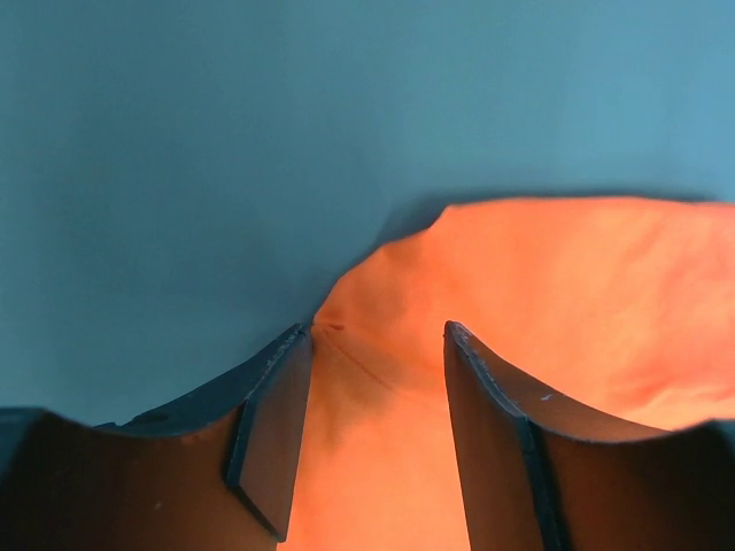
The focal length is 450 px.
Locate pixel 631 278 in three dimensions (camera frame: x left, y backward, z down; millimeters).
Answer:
(-116, -200, 1)

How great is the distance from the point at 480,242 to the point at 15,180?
15.0cm

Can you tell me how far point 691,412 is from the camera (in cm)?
22.2

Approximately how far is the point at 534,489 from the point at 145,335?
12.5cm

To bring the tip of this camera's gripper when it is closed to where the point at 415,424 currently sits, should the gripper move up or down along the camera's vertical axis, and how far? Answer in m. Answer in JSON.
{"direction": "down", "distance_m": 0.039}

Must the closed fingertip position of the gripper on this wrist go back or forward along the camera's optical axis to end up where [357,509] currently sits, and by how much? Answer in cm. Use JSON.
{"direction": "forward", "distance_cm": 2.5}

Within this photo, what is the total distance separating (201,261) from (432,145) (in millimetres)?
90

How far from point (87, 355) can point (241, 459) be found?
0.297 ft

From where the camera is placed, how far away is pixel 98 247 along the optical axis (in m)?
0.135

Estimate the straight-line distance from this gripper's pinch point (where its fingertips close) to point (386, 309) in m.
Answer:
0.015

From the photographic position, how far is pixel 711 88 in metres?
0.199

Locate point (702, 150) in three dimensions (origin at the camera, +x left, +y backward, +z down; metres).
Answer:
(-0.151, -0.203, -0.057)

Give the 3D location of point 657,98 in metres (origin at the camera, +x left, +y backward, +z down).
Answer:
(-0.122, -0.191, -0.077)

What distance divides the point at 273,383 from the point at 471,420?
0.047 meters

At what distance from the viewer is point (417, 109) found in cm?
15.9

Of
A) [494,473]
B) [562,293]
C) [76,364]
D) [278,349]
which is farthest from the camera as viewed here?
[562,293]

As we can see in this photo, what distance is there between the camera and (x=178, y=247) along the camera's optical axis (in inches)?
5.57

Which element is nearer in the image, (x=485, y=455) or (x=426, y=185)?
(x=485, y=455)

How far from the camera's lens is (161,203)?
5.44 inches

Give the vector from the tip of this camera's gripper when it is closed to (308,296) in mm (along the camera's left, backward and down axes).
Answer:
(24, -7, -12)

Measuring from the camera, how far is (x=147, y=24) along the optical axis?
13.2 cm

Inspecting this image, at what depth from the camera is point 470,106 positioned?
16.5 centimetres

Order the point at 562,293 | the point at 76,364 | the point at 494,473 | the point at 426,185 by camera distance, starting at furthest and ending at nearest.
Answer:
the point at 562,293 > the point at 426,185 > the point at 76,364 > the point at 494,473

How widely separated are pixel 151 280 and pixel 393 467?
0.113 metres

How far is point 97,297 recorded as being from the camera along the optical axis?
0.448 ft

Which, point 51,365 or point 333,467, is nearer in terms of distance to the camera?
point 51,365

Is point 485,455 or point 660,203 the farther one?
point 660,203
